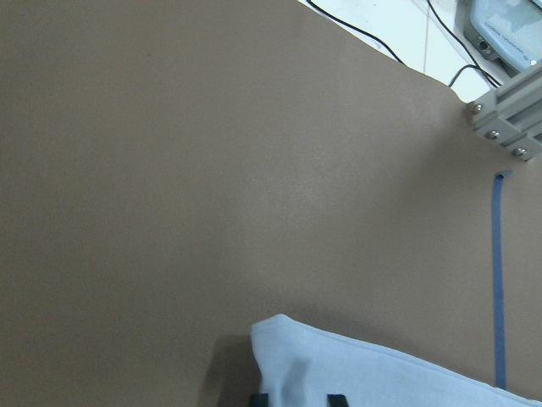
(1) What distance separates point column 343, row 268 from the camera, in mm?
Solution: Approximately 231 mm
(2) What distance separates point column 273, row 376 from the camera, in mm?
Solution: Approximately 176 mm
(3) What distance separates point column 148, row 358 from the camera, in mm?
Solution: Approximately 171 mm
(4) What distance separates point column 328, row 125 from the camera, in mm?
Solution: Approximately 269 mm
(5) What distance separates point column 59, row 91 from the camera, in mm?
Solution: Approximately 197 mm
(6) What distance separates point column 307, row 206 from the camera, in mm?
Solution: Approximately 237 mm
